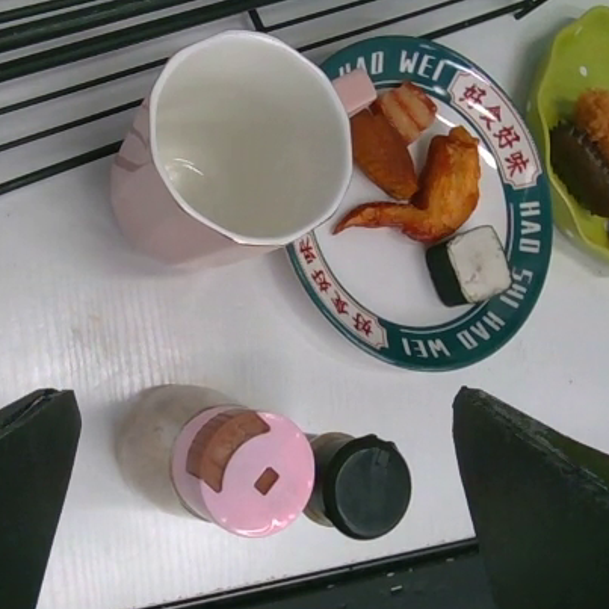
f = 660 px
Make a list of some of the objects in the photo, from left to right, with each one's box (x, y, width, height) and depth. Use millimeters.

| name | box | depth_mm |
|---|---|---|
| pink mug | [110, 32, 265, 235] | 301 |
| pink lid jar | [118, 385, 196, 153] | 242 |
| white green plate | [289, 36, 264, 334] | 385 |
| black lid jar | [305, 434, 106, 105] | 261 |
| fried chicken piece | [332, 127, 149, 116] | 389 |
| fried chicken piece | [351, 110, 69, 91] | 379 |
| fried chicken piece | [373, 82, 64, 62] | 392 |
| sushi roll | [426, 225, 86, 82] | 386 |

